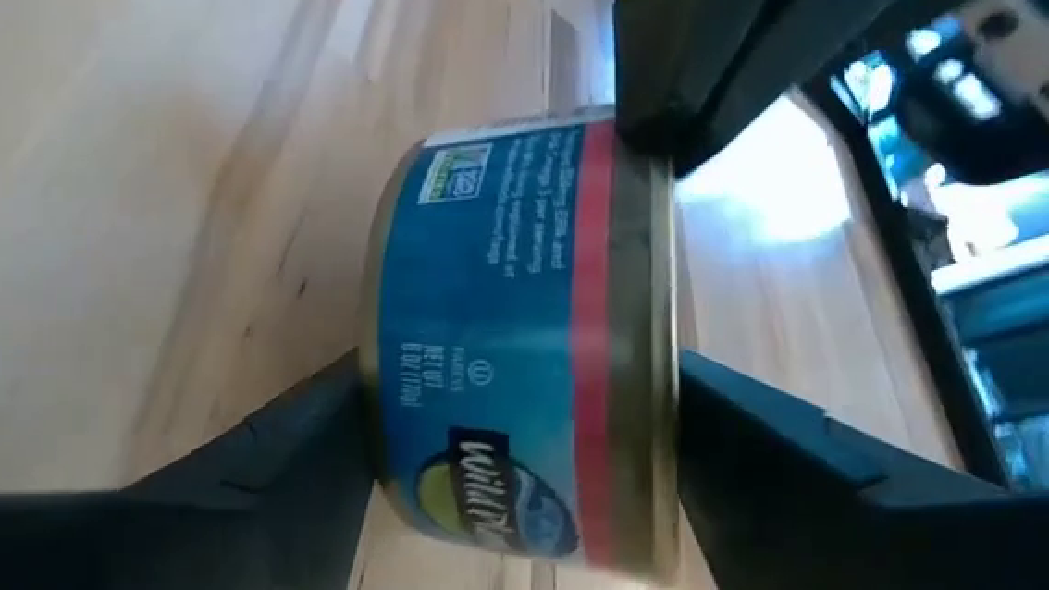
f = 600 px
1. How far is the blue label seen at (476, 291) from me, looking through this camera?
Close to 8.2 centimeters.
